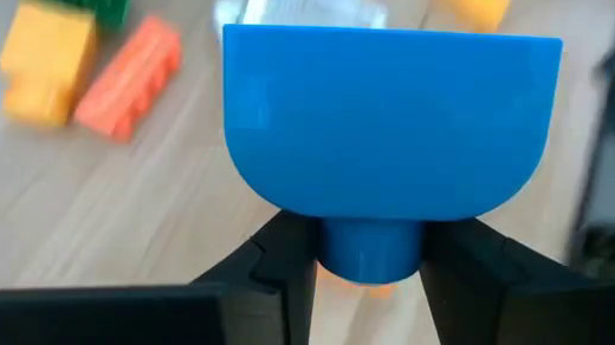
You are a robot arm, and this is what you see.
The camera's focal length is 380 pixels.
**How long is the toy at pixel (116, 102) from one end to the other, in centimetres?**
approximately 6.6 cm

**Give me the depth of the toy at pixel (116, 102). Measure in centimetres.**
approximately 19.1 cm

